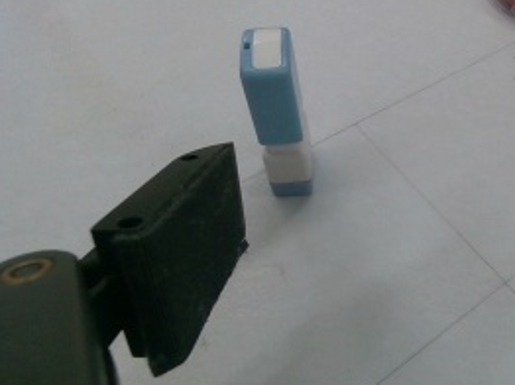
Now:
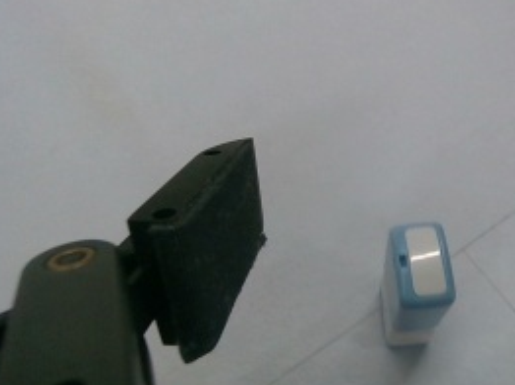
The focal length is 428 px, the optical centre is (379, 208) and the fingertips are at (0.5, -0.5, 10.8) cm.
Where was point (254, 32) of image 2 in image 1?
out of view
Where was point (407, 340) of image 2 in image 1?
[289, 177]
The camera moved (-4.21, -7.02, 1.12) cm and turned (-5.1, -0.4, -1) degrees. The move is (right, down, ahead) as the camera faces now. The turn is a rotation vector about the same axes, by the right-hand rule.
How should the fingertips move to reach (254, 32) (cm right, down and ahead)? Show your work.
Match in image 1: out of view, so can't triangulate
Depth: about 22.7 cm
Right of the camera = (x - centre x) * depth / focal length = (254 - 379) * 22.7 / 428 = -6.6 cm
Down from the camera = (y - centre y) * depth / focal length = (32 - 208) * 22.7 / 428 = -9.3 cm
Offset = (right, down, depth) - fingertips = (-6.6, -9.3, 22.7) - (0.5, -0.5, 10.8) = (-7.1, -8.8, 11.9) cm
Between the fingers? no
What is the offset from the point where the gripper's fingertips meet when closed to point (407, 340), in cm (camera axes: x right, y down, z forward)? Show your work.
Match in image 1: (289, 177)
Lens distortion: small
Corrected for the turn = (289, 177) rotated by (5.1, 0.4, 1) degrees = (292, 137)
Shift in y = 137 - 340 = -203 px
Pixels from centre = 137 - 208 = -71 px
Depth = (focal length * move down - pixels from centre * move ahead) / shift = (428 * (-7.02) - (-71) * 1.12) / (-203) = (-3004.56 - (-79.52)) / (-203) = -2925.04 / (-203) = 14.4 cm
Right of the camera = (x - centre x) * depth / focal length = (407 - 379) * 14.4 / 428 = 0.9 cm
Down from the camera = (y - centre y) * depth / focal length = (340 - 208) * 14.4 / 428 = 4.4 cm
Offset = (right, down, depth) - fingertips = (0.9, 4.4, 14.4) - (0.5, -0.5, 10.8) = (0.4, 4.9, 3.6) cm
Between the fingers? no
